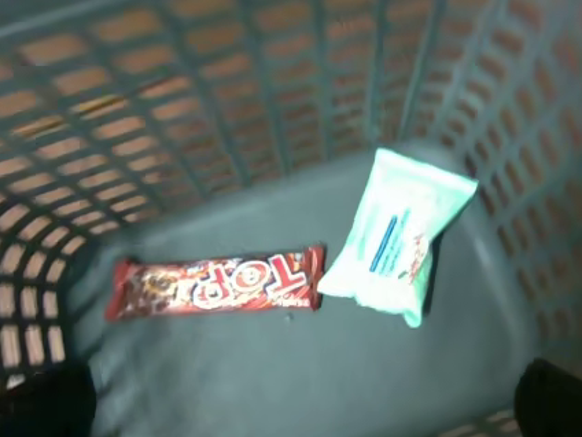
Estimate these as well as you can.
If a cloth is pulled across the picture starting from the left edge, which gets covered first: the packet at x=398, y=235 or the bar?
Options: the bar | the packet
the bar
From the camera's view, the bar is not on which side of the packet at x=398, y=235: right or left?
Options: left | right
right
